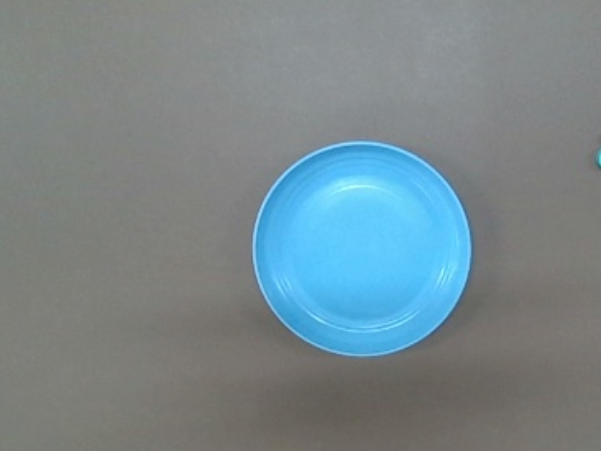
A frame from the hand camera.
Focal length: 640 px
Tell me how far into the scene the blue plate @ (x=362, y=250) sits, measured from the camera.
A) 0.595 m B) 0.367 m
A)
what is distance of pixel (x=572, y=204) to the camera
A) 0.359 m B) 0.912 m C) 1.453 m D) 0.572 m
D)
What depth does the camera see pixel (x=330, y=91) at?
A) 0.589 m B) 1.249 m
A)
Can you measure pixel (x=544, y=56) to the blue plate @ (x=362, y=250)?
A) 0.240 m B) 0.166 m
A)
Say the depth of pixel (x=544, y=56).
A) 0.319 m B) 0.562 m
B)
